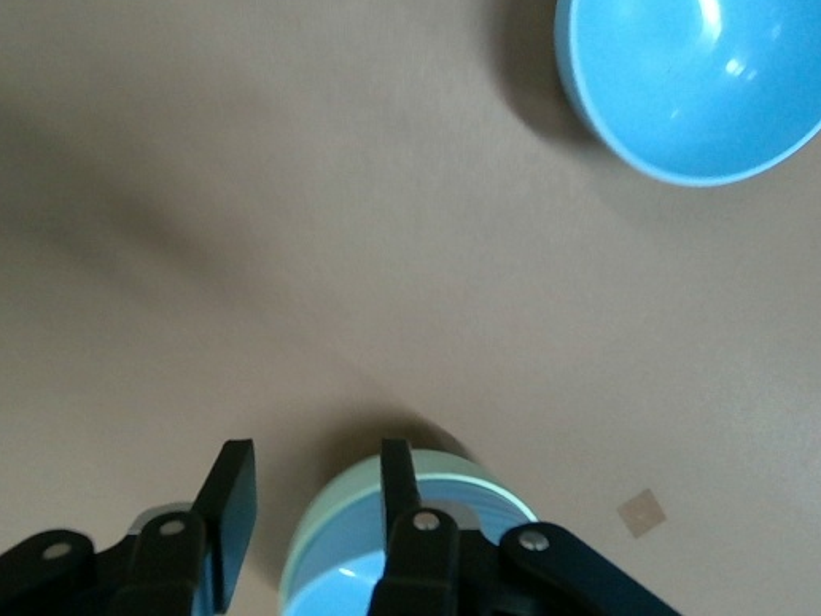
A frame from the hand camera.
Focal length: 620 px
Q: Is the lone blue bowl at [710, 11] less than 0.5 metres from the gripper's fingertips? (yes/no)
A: yes
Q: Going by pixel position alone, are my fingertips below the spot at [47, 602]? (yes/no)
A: no
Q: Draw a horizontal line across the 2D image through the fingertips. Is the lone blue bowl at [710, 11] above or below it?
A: above
